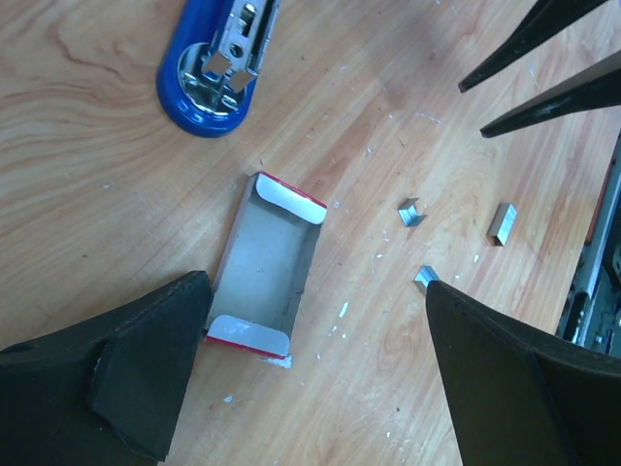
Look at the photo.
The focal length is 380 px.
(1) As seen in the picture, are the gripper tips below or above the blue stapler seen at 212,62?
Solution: below
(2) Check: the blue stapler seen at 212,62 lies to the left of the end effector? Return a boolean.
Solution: true
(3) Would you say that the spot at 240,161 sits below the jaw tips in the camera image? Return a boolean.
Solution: false
